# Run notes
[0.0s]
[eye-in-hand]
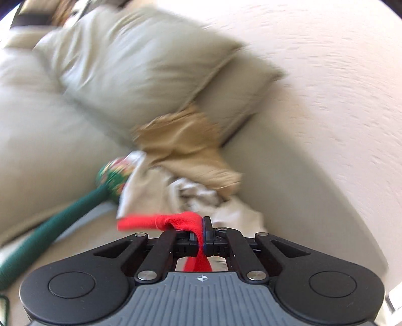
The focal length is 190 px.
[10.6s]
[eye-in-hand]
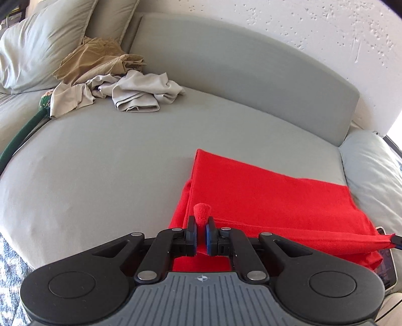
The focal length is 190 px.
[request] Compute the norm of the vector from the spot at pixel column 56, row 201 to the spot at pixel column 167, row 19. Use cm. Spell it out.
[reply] Sixty-seven centimetres
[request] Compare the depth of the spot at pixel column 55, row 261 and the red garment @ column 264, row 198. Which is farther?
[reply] The red garment @ column 264, row 198
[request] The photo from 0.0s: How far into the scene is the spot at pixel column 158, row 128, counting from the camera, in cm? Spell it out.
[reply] Forty-one centimetres
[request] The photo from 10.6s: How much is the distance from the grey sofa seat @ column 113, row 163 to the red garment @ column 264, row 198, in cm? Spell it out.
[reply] Twenty-four centimetres
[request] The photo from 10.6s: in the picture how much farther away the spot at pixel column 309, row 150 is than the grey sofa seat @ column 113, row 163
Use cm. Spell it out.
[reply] Nineteen centimetres
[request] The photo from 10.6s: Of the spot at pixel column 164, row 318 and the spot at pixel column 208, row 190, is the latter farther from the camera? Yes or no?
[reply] Yes
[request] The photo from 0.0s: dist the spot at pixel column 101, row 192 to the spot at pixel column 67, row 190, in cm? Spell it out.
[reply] Six centimetres
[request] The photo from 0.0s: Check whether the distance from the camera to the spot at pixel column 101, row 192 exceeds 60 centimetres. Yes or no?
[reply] No
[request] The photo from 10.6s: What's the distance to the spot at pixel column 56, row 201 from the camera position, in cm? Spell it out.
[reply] Nineteen centimetres
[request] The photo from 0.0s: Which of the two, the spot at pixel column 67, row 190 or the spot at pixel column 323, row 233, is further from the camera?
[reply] The spot at pixel column 323, row 233
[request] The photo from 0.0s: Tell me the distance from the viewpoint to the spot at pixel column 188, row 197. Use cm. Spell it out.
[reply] Thirty-nine centimetres
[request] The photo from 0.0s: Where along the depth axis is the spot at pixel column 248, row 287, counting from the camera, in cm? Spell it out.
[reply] Five centimetres
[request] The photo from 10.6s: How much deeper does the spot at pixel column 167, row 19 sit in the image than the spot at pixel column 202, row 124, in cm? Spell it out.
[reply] Seven centimetres
